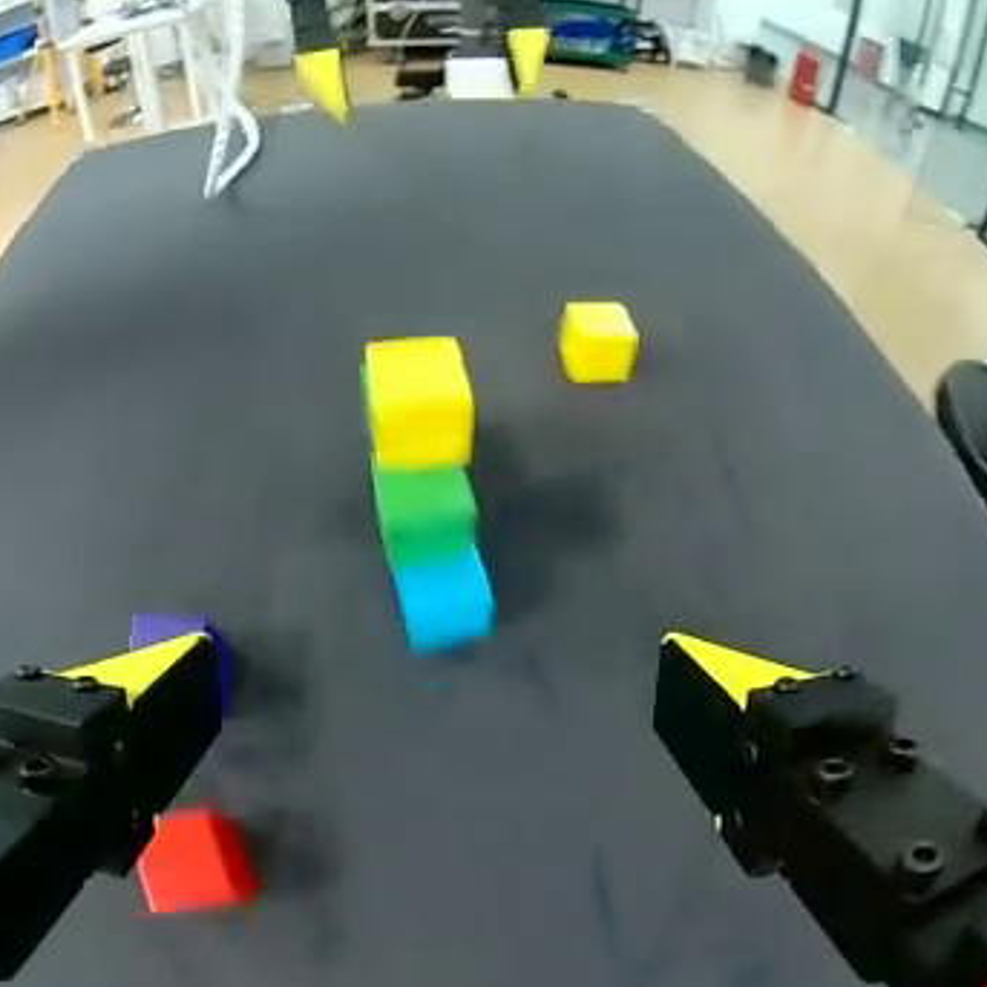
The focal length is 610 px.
[INFO] the blue cube at pixel column 444, row 594 width across (metres): 0.031
[INFO] width (the yellow cube at pixel column 418, row 387) (metres): 0.031
